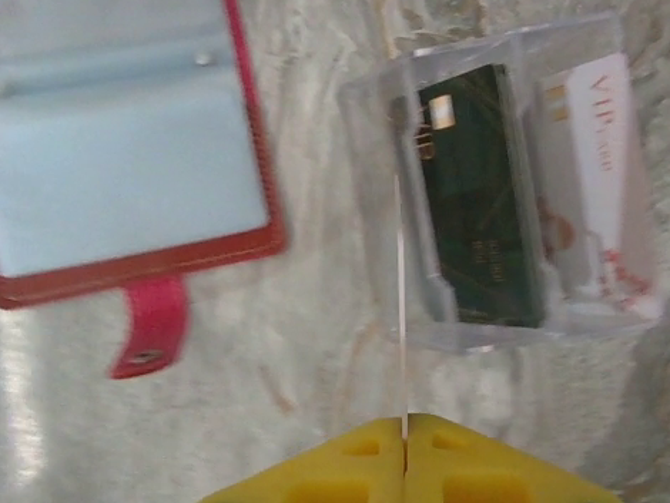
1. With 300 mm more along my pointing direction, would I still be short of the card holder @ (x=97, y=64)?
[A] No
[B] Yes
A
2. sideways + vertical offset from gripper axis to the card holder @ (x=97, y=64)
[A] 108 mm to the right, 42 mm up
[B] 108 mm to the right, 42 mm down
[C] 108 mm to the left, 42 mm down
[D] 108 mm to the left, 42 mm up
D
